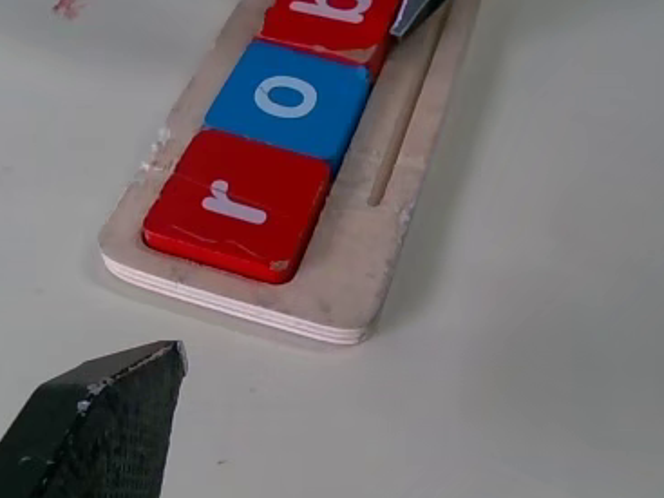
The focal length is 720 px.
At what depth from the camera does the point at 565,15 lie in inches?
8.33

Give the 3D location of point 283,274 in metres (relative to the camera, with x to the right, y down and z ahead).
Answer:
(-0.010, 0.005, 0.144)

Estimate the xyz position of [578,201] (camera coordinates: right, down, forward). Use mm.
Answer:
(60, -11, 172)

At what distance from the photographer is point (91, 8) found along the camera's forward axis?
0.658 feet

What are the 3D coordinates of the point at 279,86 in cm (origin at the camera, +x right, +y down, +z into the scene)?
(-1.2, -3.8, 17.2)

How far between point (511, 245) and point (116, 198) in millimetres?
90

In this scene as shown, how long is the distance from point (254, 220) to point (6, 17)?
3.97 inches

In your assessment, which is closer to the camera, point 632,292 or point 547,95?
point 632,292

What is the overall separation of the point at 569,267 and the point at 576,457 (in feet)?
0.15

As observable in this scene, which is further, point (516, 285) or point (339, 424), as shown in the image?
point (516, 285)

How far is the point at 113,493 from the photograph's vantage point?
0.08 m

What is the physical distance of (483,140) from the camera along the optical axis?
0.18 meters

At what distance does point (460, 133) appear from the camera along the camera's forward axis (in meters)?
0.18

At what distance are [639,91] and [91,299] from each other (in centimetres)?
15.2

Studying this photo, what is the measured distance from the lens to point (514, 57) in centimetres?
20.0

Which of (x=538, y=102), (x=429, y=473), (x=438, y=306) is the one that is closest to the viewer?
(x=429, y=473)

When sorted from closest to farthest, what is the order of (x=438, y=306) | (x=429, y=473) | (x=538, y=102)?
(x=429, y=473)
(x=438, y=306)
(x=538, y=102)

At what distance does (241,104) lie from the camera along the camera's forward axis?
0.17 m

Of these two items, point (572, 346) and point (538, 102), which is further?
point (538, 102)

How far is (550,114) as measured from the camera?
0.19 meters

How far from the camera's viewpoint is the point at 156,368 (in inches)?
3.67

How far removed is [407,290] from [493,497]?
47 millimetres
